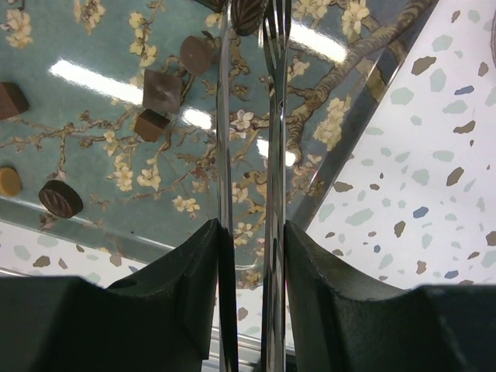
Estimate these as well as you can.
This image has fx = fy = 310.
Query: Euclidean distance, fingertips → the teal tray at 93,155, in inches? Digits only.
Result: 7.0
Query: From the wrist camera, does the floral tray at 356,93 show up left or right of the gripper?
Result: right
Query: What depth would a depth sensor at the camera report for the floral tray at 356,93, in inches? Digits only.
Result: 9.7
